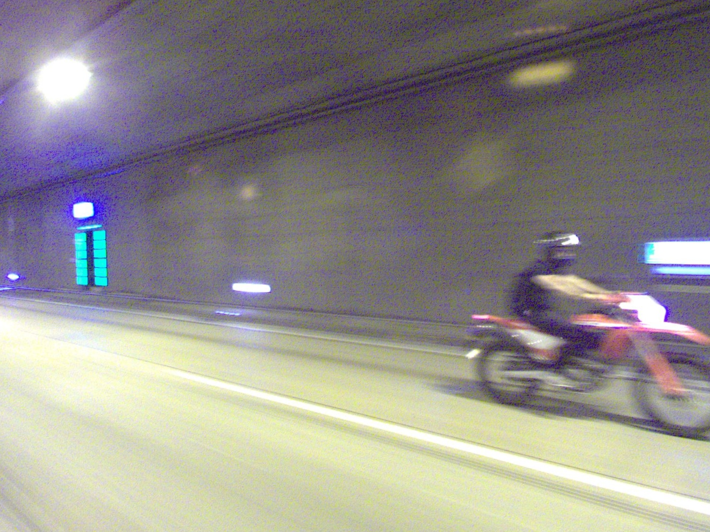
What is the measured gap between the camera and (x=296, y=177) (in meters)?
11.9

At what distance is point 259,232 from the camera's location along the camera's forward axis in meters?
12.9

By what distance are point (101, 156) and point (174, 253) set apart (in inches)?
191

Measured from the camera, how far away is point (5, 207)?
25.8 metres

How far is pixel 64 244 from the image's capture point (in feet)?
68.1

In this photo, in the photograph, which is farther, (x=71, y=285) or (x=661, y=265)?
(x=71, y=285)

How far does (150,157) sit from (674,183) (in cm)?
1449

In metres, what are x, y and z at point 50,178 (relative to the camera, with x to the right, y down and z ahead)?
(-13.28, -3.71, 20.30)

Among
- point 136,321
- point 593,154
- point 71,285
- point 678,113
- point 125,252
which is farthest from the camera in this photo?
point 71,285

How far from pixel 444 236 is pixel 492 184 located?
4.27 feet

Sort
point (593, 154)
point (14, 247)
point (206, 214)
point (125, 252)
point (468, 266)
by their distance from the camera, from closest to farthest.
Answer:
point (593, 154), point (468, 266), point (206, 214), point (125, 252), point (14, 247)

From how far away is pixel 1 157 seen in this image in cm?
1641

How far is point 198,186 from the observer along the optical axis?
47.2 ft

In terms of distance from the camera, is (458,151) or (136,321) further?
(136,321)

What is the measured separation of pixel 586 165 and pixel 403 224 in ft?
11.5

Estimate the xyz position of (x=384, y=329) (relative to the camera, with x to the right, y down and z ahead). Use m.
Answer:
(0.56, 1.19, 9.60)

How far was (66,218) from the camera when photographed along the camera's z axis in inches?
808

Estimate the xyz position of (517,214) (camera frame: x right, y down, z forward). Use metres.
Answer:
(2.84, -0.89, 8.78)

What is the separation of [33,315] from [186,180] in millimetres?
5749

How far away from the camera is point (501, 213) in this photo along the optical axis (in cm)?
896

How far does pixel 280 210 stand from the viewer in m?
12.3

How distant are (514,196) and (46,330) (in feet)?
32.8

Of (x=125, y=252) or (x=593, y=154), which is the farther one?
(x=125, y=252)
